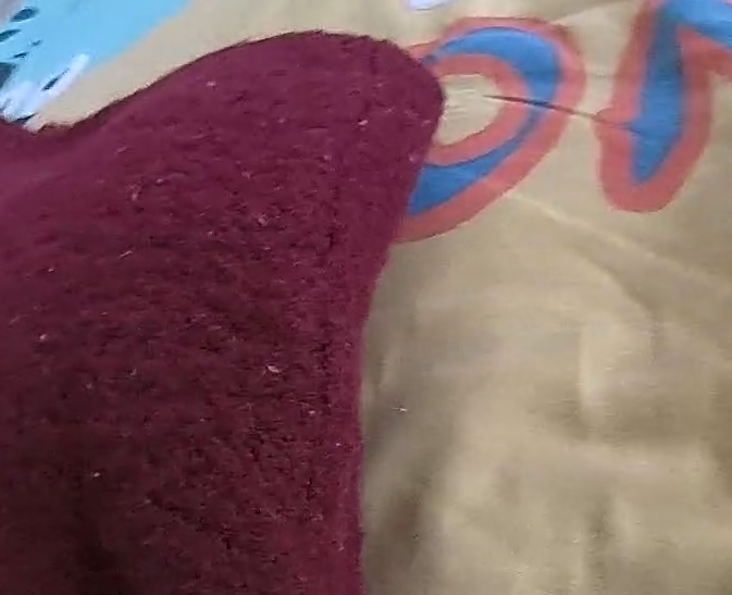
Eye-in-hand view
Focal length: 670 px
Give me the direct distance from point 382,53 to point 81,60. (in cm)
Around 39.2 centimetres.
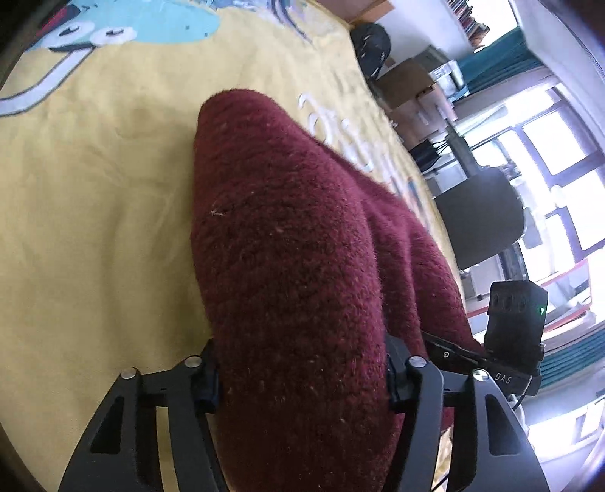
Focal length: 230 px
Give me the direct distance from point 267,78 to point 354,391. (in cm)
Around 36.2 centimetres.
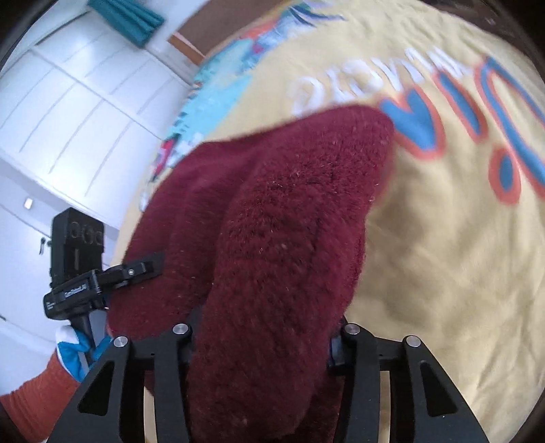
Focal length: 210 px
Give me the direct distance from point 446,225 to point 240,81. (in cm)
Around 63.5 centimetres.
